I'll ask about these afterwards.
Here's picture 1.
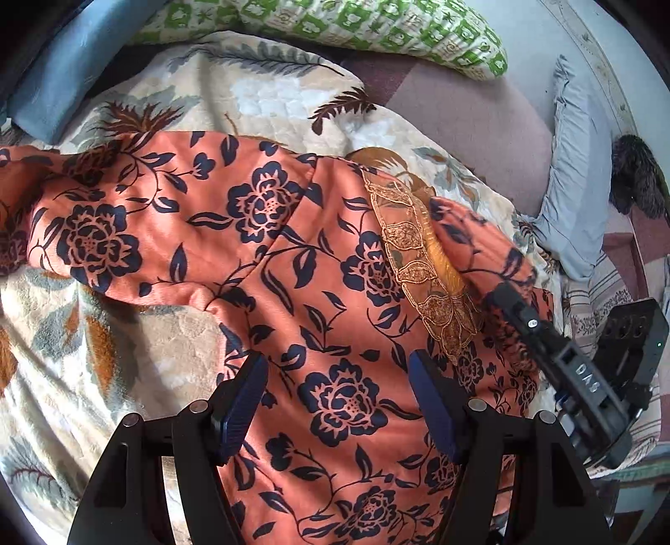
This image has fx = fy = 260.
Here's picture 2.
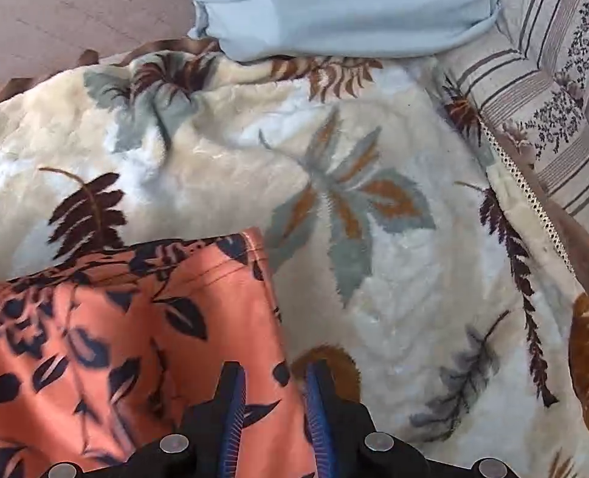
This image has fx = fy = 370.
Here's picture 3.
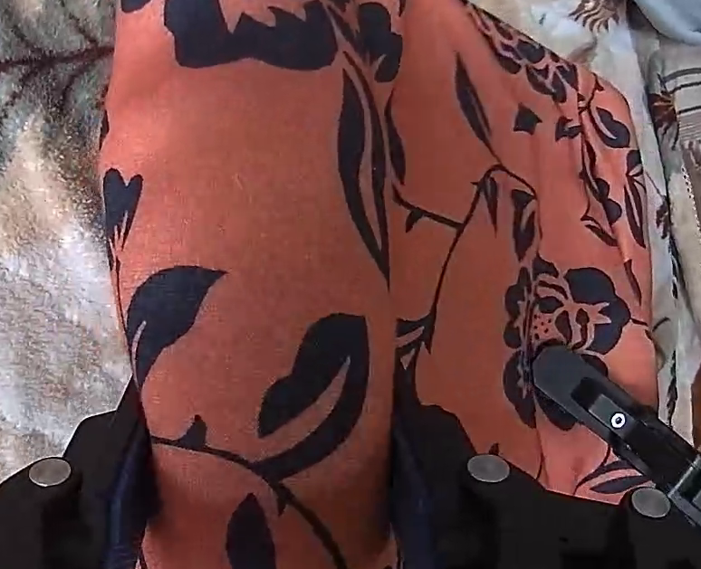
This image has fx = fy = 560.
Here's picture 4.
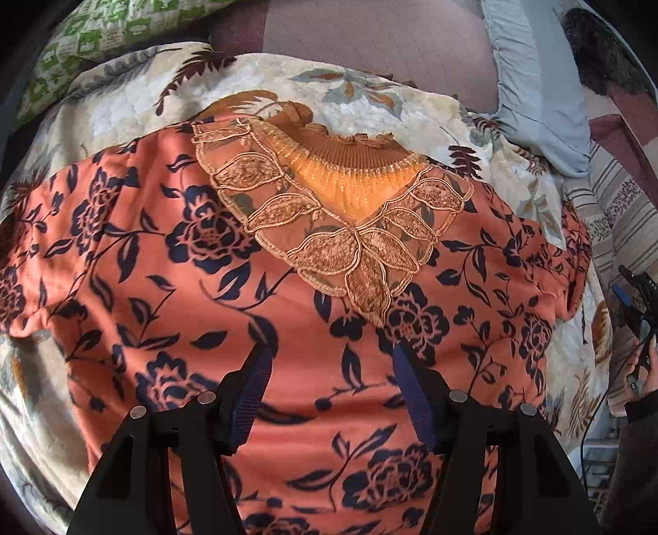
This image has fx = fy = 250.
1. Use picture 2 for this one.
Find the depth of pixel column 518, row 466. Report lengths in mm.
218 mm
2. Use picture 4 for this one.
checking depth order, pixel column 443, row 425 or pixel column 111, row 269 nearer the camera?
pixel column 443, row 425
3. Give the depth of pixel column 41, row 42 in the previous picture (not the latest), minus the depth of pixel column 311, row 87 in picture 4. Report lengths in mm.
-122 mm
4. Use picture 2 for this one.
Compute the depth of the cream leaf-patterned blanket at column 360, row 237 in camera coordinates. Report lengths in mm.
263 mm
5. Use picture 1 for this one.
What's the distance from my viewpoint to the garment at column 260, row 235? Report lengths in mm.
227 mm
